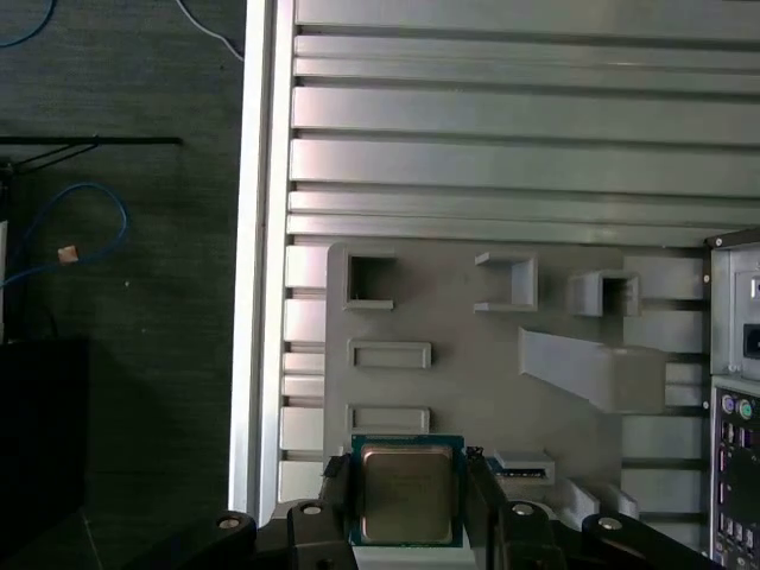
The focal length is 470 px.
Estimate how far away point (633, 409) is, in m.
0.202
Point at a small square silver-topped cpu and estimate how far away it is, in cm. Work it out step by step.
Location: (407, 481)
Opposite edges: (407, 447), (407, 543)
Span in pixels = 543 − 447 = 96 px
Real span ≈ 3.2 cm
Depth = focal length × real span ÷ span in pixels = 470 × 3.2 ÷ 96 = 15.7 cm
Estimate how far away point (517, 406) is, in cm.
34.1
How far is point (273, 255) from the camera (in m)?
0.348
